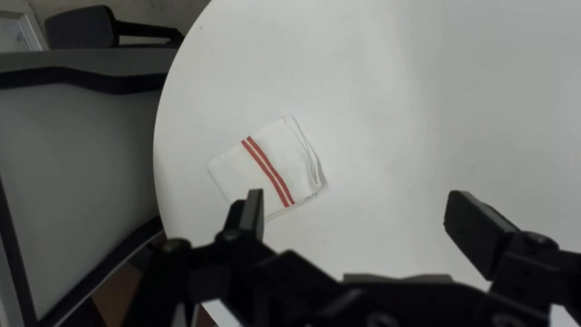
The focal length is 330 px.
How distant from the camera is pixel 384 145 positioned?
506mm

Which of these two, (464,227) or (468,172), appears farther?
(468,172)

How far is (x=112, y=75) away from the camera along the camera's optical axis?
630 mm

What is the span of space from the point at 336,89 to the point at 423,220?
0.244 meters

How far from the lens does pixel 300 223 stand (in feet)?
1.969

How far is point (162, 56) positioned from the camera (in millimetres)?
797

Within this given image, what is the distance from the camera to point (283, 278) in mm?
88

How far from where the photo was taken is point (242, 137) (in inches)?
23.39

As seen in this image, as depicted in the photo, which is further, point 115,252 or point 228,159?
point 115,252

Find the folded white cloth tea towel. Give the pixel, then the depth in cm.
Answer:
[265,168], 58.4 cm

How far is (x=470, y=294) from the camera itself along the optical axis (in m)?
0.091

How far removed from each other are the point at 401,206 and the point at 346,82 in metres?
0.212

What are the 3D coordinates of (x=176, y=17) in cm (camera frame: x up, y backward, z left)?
(65.7, -149.7, 51.1)

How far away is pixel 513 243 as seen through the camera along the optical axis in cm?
11.4

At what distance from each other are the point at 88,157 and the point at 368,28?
0.509 meters

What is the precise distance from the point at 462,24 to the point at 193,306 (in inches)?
18.42

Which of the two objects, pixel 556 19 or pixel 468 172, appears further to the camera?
pixel 468 172

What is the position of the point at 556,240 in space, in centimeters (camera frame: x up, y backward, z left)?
(-10.5, -46.2, -36.8)
